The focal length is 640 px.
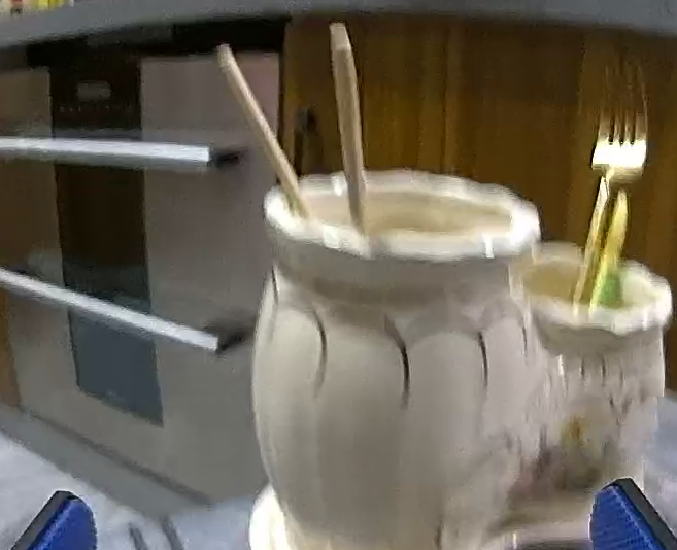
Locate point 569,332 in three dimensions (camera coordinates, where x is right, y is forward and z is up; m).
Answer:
(0.081, 0.212, -0.019)

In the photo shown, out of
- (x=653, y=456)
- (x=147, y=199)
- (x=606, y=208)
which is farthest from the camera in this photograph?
(x=147, y=199)

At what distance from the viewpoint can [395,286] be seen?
6.52 inches

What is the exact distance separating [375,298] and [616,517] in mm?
88

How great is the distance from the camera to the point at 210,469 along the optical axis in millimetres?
837

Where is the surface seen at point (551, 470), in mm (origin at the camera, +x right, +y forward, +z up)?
(79, 218, -72)

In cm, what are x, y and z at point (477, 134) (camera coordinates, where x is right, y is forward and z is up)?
(12.0, 53.5, 12.3)

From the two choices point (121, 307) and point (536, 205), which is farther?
point (121, 307)

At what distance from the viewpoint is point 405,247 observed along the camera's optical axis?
0.16 metres

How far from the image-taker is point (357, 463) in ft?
0.58

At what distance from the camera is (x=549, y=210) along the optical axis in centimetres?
52.1

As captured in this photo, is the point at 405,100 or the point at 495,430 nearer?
the point at 495,430

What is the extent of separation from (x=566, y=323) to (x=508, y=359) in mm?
43

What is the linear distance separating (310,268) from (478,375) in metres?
0.06

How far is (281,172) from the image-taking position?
20.3 cm

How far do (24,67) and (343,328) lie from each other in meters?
0.88

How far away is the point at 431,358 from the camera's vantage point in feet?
0.55

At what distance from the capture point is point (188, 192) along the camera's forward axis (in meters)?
0.72

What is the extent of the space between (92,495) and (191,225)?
588 millimetres

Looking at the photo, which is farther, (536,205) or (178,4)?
(178,4)

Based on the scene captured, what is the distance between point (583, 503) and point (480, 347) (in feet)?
0.37

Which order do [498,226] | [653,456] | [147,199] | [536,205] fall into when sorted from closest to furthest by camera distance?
[498,226], [653,456], [536,205], [147,199]

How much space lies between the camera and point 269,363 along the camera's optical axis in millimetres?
190
